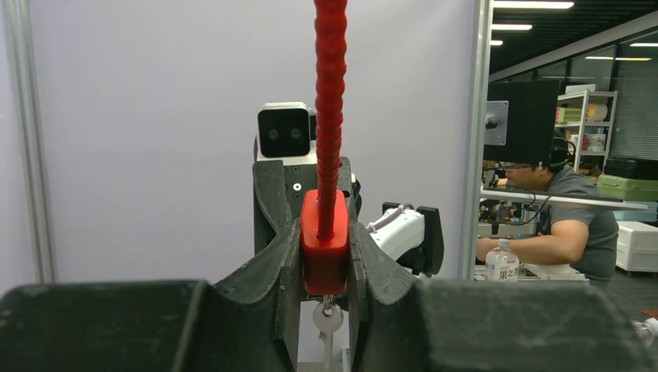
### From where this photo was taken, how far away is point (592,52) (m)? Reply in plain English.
Along the camera's viewing axis, point (592,52) is 4.031 meters out.

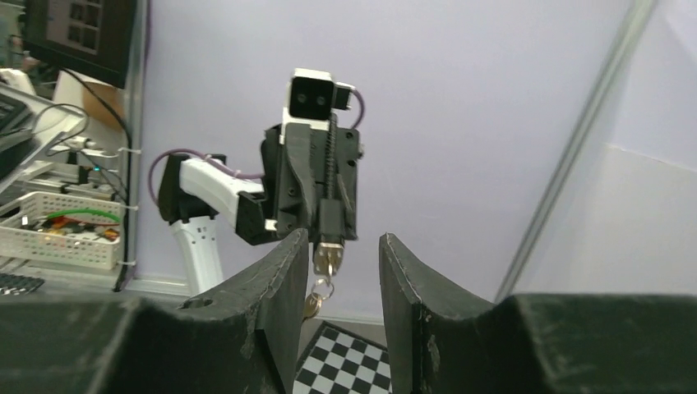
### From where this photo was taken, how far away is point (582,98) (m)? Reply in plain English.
Along the camera's viewing axis, point (582,98) is 0.861 meters out.

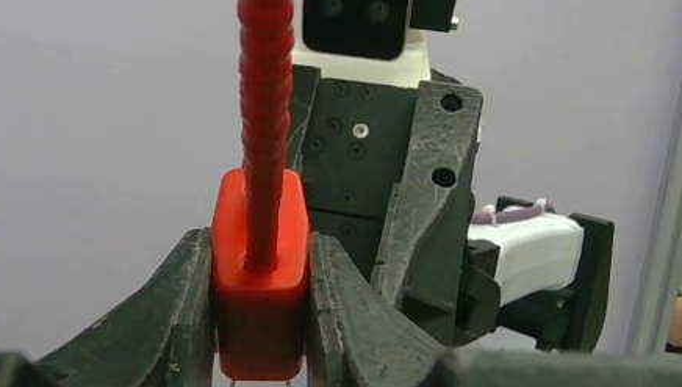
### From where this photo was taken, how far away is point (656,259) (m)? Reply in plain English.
Along the camera's viewing axis, point (656,259) is 0.785 meters out.

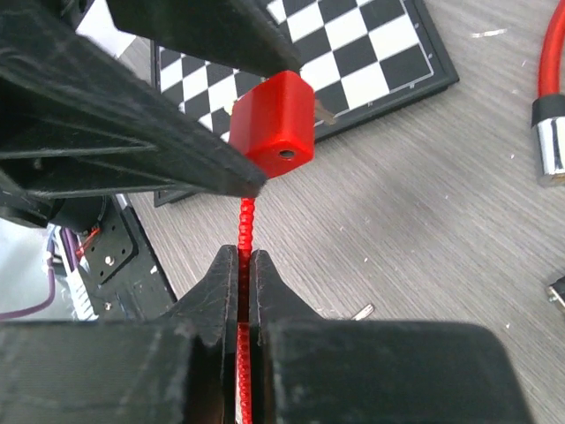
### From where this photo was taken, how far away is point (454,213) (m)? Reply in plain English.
Along the camera's viewing axis, point (454,213) is 0.298 meters out.

